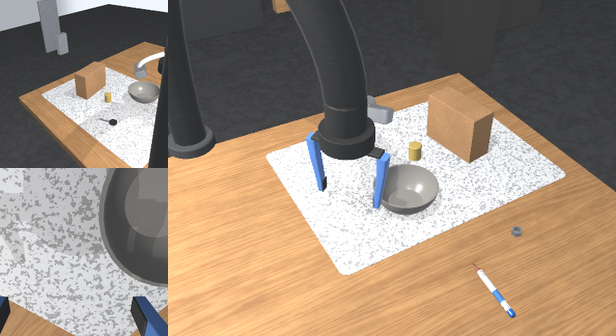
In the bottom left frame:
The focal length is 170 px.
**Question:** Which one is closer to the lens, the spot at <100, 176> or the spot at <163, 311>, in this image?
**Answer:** The spot at <100, 176> is the nearer one.

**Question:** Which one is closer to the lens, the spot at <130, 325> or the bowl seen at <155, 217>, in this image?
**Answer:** The bowl seen at <155, 217> is the nearer one.

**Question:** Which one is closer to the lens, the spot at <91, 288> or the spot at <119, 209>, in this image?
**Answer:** The spot at <119, 209> is the nearer one.

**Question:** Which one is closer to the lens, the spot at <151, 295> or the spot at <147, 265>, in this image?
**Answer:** The spot at <147, 265> is the nearer one.

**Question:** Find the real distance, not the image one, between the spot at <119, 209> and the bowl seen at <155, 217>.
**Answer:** Around 3.3 cm, point to point.

